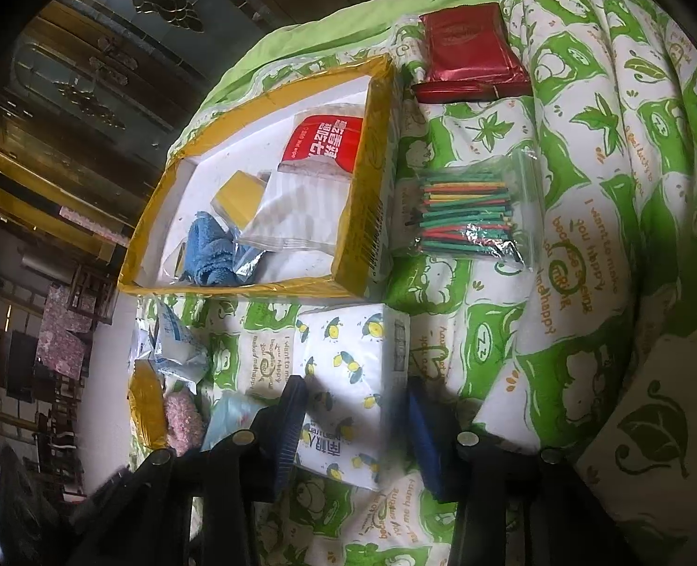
[request] Kindly provide the distance between the surface at (534,106) and the surface at (477,369). (Unit: centimetres) Round it. Return JSON.
[reply] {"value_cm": 15}
[request] Where in the image can you see a yellow-rimmed box? Return JSON.
[reply] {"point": [362, 187]}
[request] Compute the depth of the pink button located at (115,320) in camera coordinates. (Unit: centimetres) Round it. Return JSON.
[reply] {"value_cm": null}
[request] Which one's further back, the surface at (463,110) or the surface at (402,515)? Return JSON.
[reply] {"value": "surface at (463,110)"}
